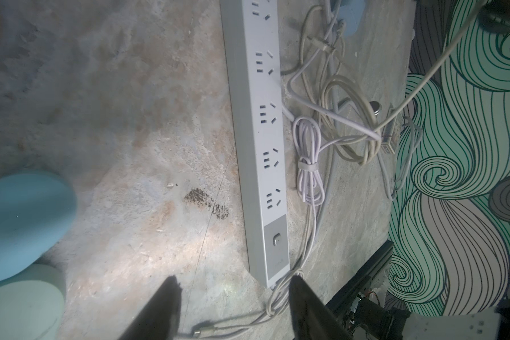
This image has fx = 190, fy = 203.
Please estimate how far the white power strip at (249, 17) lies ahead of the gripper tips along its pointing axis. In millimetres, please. Approx. 138 mm
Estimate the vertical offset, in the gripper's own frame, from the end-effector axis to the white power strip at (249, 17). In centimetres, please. 12.6 cm up
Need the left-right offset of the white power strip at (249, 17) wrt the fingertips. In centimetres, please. 1.4 cm to the right
